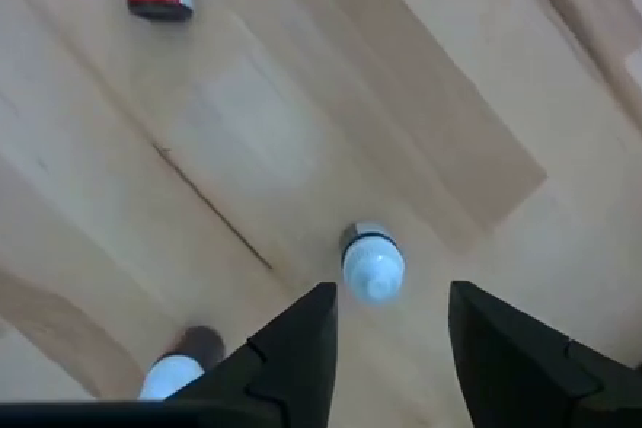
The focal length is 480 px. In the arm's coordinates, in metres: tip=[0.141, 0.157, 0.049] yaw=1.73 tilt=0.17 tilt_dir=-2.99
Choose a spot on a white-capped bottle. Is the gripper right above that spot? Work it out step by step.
White-capped bottle: pixel (371, 262)
Where the gripper would land: (396, 277)
Gap right in the image ≈ -0.006 m
Gap up in the image ≈ 0.004 m
Image right, in the arm's axes = (cos(yaw), sin(yaw)) = (cos(1.73), sin(1.73)) = (-0.159, 0.987)
Image up, in the arm's axes = (-sin(yaw), cos(yaw)) = (-0.987, -0.159)
Move = gap right * image right + gap up * image up = -0.006 * (-0.159, 0.987) + 0.004 * (-0.987, -0.159) = (-0.003, -0.007) m
Target = tip + move = (0.141, 0.157) + (-0.003, -0.007) = (0.138, 0.150) m
Length of the move = sqrt((-0.003)^2 + (-0.007)^2) = 0.008 m
Lined up (within 0.02 m)? 0.008 < 0.02, so yes
